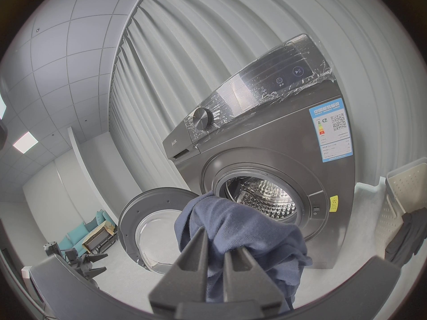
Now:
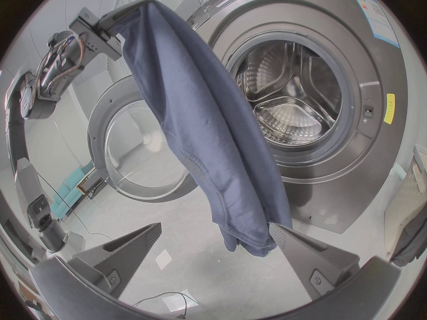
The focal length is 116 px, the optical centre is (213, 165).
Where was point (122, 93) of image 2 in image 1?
[145, 206]
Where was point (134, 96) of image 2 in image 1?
[155, 208]
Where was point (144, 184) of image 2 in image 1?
[167, 262]
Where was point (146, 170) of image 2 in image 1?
[168, 253]
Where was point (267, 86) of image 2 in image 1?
hidden
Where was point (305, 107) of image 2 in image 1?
hidden
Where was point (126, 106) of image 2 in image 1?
[150, 215]
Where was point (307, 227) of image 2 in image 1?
[303, 270]
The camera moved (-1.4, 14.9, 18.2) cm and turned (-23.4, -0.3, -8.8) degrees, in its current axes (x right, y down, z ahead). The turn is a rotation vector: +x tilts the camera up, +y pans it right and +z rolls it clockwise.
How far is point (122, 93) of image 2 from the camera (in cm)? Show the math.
In image 1: (145, 206)
Lens distortion: too large to triangulate
Depth by eye ≈ 23.6 cm
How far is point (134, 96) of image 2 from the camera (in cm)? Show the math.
In image 1: (155, 208)
Lens distortion: too large to triangulate
Depth by eye ≈ 25.3 cm
